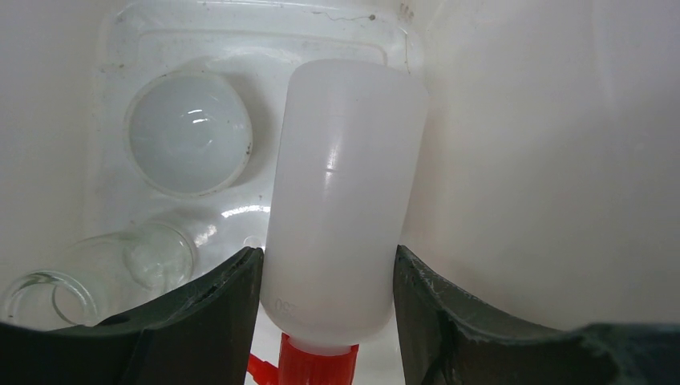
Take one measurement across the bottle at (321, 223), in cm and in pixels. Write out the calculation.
Real size ≈ 5.2 cm
Edges: (270, 215), (399, 235)
Size in the image = sqrt((399 - 270)^2 + (235 - 215)^2) = 131 px
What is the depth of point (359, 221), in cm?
12.7
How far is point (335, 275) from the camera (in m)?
0.127
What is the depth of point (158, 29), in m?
0.194
